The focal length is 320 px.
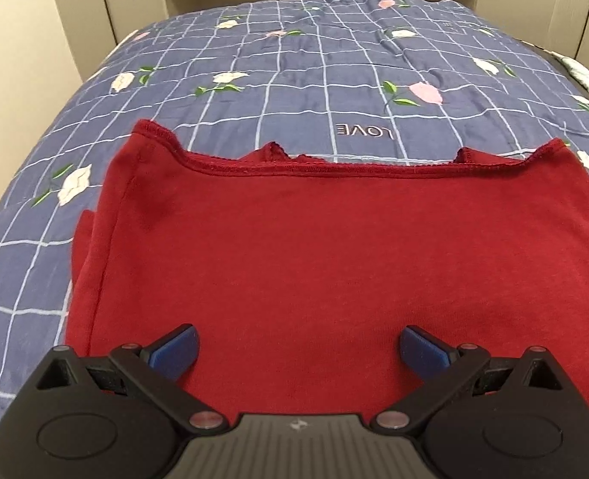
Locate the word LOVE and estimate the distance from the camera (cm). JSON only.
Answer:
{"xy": [365, 130], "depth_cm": 29.3}

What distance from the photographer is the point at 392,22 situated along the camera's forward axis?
527mm

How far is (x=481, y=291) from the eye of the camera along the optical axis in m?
0.157

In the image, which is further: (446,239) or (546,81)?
(546,81)

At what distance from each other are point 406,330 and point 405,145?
20.6cm

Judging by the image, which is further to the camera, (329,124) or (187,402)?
(329,124)

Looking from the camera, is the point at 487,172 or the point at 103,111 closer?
the point at 487,172

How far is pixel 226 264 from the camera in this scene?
0.184m

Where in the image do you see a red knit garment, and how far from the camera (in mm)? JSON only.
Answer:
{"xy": [297, 262], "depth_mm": 184}

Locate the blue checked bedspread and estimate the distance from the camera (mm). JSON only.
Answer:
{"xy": [318, 82], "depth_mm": 361}

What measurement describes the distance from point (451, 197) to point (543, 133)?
0.699ft

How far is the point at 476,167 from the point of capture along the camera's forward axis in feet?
0.755

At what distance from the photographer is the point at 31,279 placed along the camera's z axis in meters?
0.200

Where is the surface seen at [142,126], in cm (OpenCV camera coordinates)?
(-9.5, -7.1, 17.3)

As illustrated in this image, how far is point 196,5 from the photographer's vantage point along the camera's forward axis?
4.109 ft

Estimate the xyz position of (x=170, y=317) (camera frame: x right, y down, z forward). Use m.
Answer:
(-0.067, 0.041, 0.157)

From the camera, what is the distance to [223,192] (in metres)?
0.220

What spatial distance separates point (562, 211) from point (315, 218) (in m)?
0.213

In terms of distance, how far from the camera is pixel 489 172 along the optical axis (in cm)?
23.2

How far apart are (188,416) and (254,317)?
0.337ft
